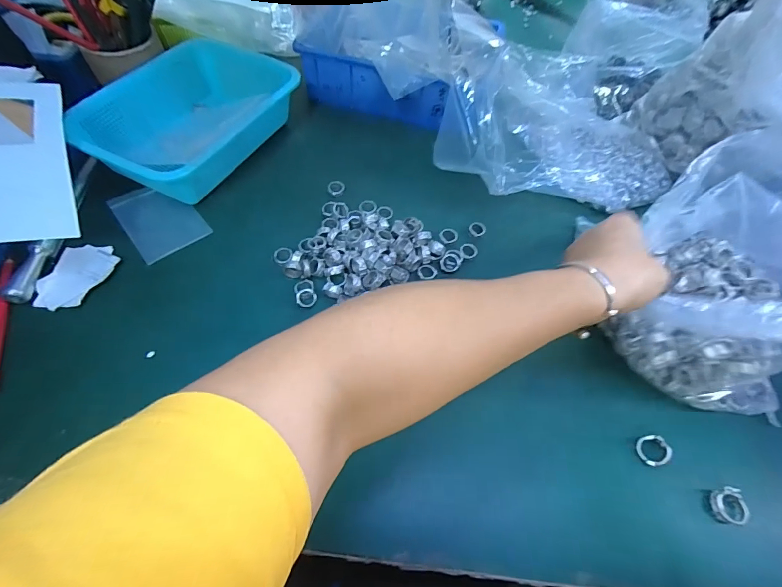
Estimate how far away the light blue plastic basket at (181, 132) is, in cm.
50.0
